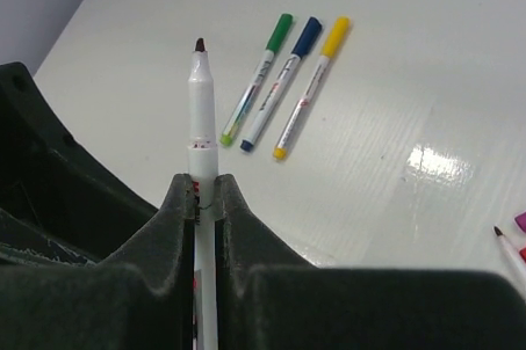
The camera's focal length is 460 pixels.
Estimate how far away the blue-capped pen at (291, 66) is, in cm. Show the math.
True size: about 13.9 cm
Endpoints: (245, 151), (317, 20)
Size in pixels = sqrt((317 - 245)^2 + (151 - 20)^2) = 149 px
Depth = focal length * true size / size in pixels = 460 * 13.9 / 149 = 42.9 cm
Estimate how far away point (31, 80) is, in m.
0.194
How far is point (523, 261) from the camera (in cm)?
26.7
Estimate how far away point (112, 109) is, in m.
0.540
